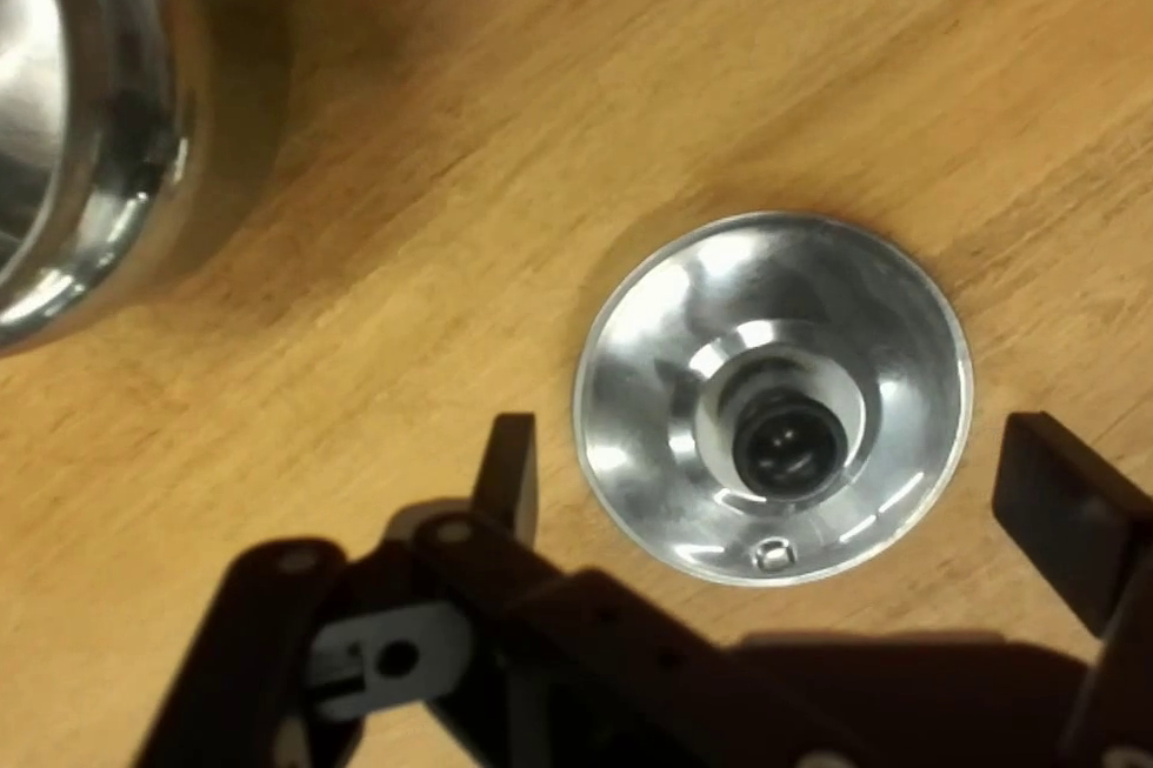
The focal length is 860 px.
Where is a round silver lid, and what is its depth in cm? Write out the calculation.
Location: (775, 372)
Opposite edges: (574, 399), (971, 399)
Span in pixels = 971 - 574 = 397 px
Real span: about 9.4 cm
Distance = focal length * real span / span in pixels = 860 * 9.4 / 397 = 20.4 cm
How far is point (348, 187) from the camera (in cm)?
20.1
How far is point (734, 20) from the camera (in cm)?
18.9
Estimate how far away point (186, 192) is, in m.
0.152
